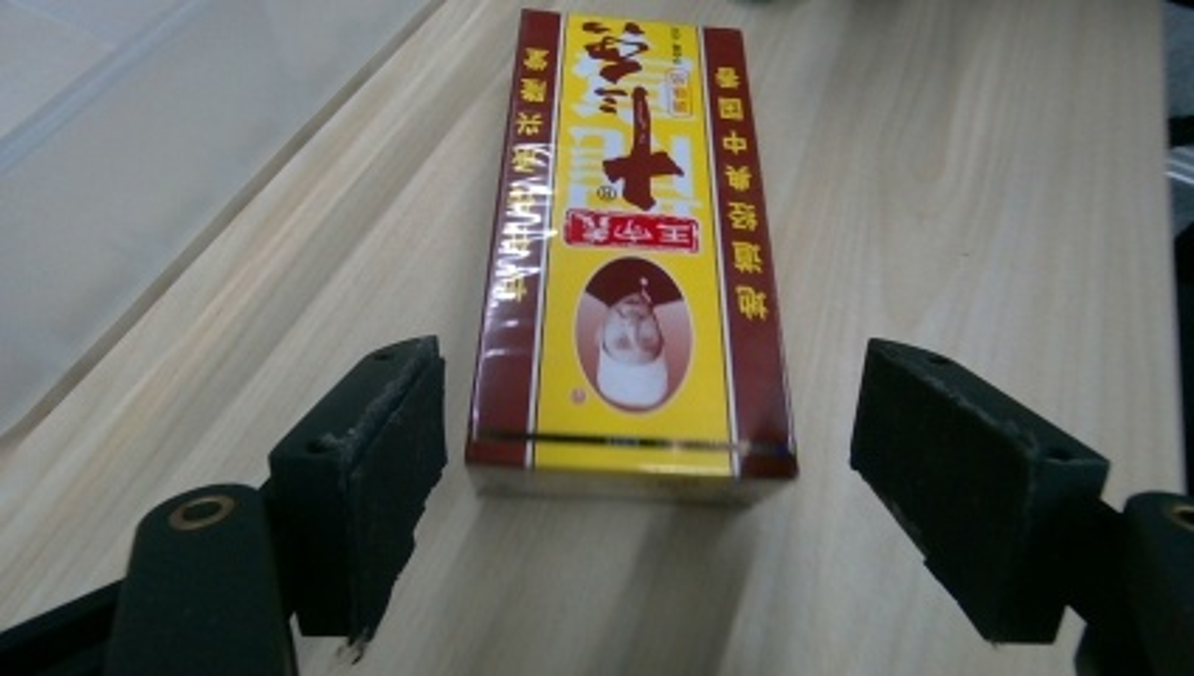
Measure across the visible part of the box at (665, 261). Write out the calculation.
Physical size ≈ 5.7 cm
Edge pixels: (495, 247), (773, 271)
Apparent size = √((773 - 495)² + (271 - 247)²) = 279 px
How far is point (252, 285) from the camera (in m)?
0.14
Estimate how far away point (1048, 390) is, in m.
0.15
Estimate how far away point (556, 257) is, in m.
0.12
